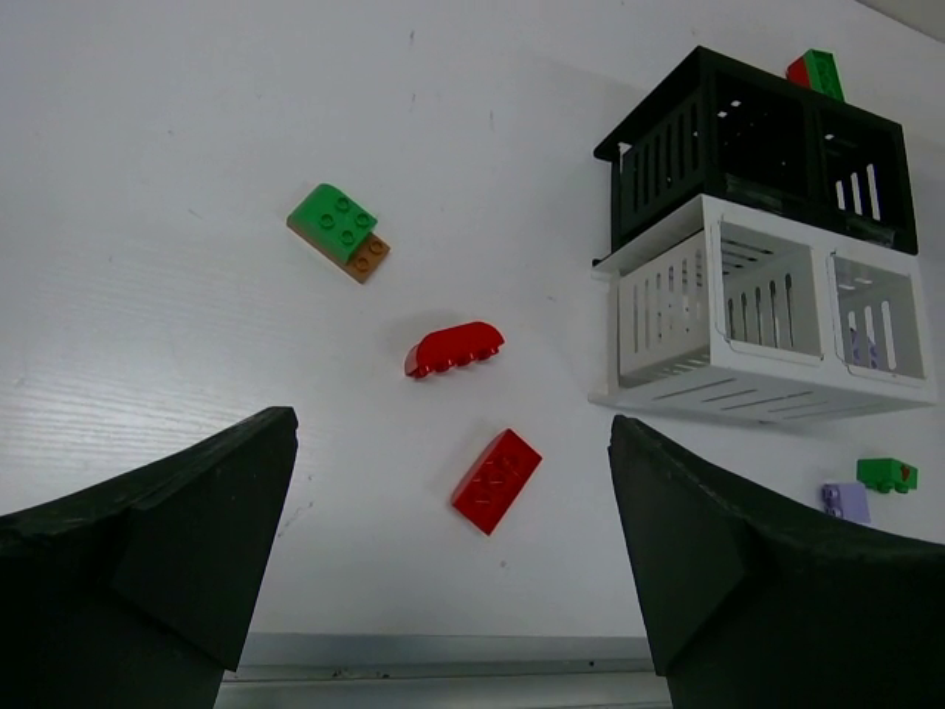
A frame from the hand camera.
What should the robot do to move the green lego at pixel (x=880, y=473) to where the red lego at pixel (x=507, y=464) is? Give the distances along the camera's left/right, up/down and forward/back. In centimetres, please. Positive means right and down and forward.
-33.1, -3.0, -11.9
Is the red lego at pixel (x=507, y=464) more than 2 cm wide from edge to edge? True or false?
true
